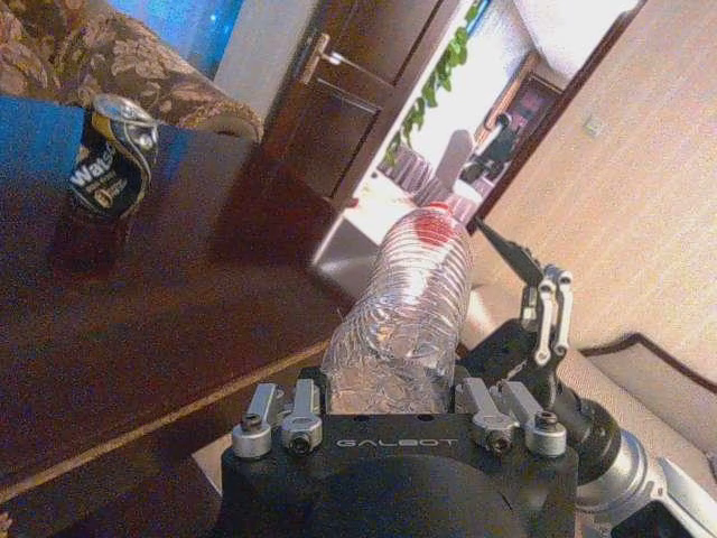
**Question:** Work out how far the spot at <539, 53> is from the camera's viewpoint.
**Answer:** About 18.1 feet.

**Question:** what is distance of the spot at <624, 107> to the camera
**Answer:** About 6.7 feet.

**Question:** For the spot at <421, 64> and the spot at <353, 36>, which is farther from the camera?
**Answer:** The spot at <421, 64>.

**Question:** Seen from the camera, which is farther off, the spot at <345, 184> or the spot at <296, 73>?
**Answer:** The spot at <345, 184>.

